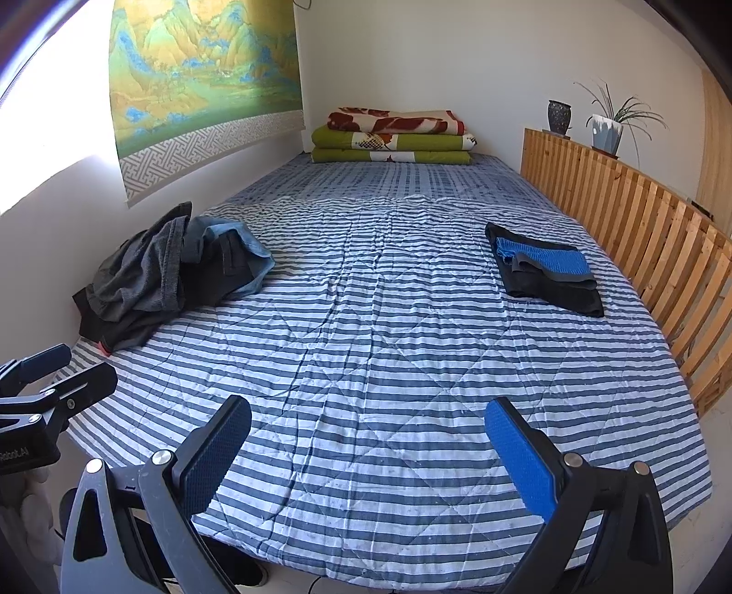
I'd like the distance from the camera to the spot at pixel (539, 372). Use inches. Approx. 12.6 inches
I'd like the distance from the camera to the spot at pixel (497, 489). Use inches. Approx. 8.6 inches
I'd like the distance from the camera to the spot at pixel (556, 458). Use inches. Approx. 2.5 inches
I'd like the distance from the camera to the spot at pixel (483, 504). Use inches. Approx. 8.3 inches
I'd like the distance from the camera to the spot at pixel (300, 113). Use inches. Approx. 59.9 inches
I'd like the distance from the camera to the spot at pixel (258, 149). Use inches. Approx. 47.9 inches
